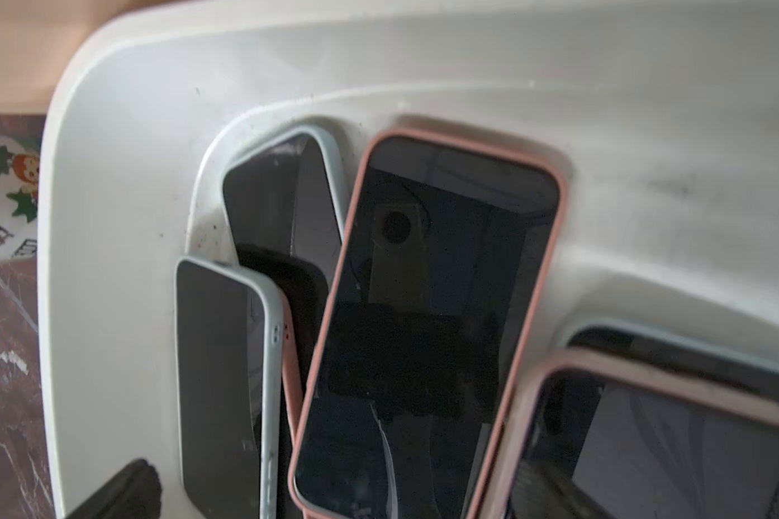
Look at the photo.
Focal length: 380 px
The pink-cased phone seen at 462,144: how far in front of the fingers, along the direction the hand points?
[A] 3cm
[B] 2cm
[C] 8cm
[D] 1cm
C
How far sideways must you move the gripper to be aligned with the pink-cased phone seen at 462,144?
[A] 4cm to the right
[B] 4cm to the left
A
For the pink-cased phone seen at 462,144, give the up-or-down offset from the gripper's boresight in the wrist image.
[A] 6cm up
[B] 6cm down
A
